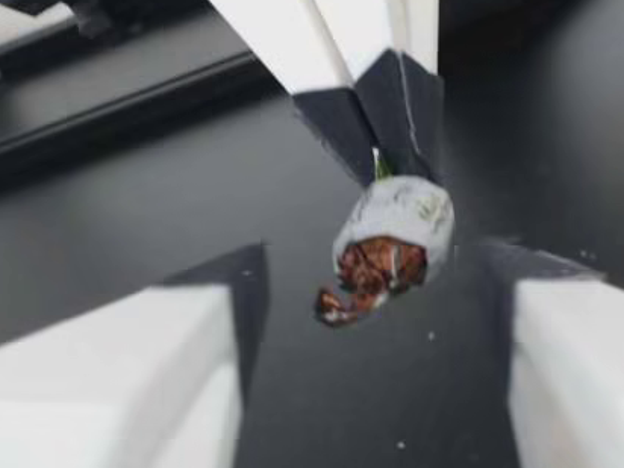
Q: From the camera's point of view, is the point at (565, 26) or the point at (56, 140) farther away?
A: The point at (56, 140)
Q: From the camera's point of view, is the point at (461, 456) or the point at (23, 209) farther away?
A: The point at (23, 209)
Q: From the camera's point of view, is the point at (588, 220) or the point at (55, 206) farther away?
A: The point at (55, 206)
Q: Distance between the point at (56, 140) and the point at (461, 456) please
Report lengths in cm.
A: Approx. 42.1 cm
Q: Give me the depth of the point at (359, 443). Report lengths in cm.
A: Approx. 40.1 cm
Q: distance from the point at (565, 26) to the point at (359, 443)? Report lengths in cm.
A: Approx. 28.5 cm
